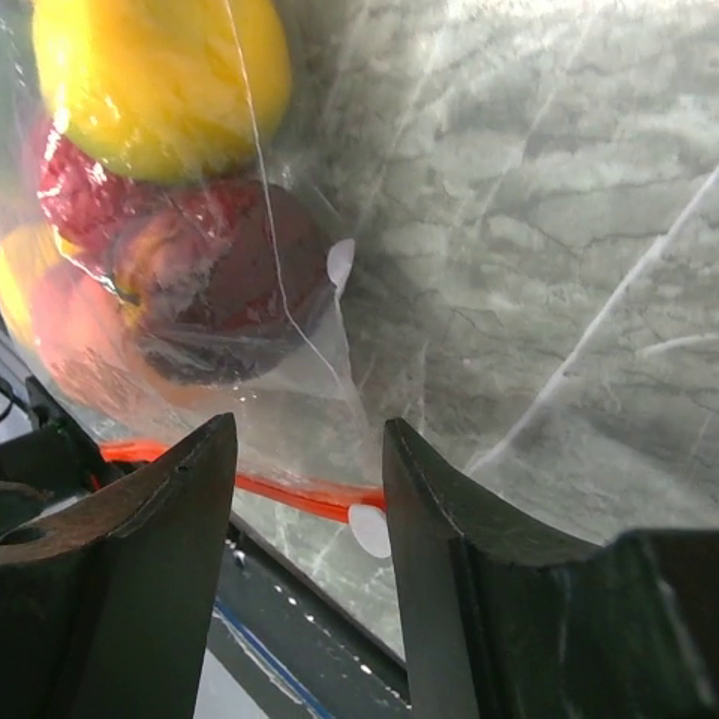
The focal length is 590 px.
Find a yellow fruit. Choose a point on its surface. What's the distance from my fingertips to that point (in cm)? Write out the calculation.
Where the fingertips would meet: at (306, 429), depth ≈ 14.9 cm
Yellow fruit: at (152, 83), depth ≈ 15.2 cm
Forward = object depth − fingertip depth = 15.2 − 14.9 = 0.3 cm
Right of the fingertips ≈ -4.0 cm
Down from the fingertips ≈ -9.0 cm
Straight-line distance = √(forward² + right² + down²) = √(0.3² + (-4.0)² + (-9.0)²) = 9.9 cm
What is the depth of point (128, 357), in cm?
19.5
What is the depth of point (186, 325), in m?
0.170
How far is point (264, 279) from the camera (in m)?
0.170
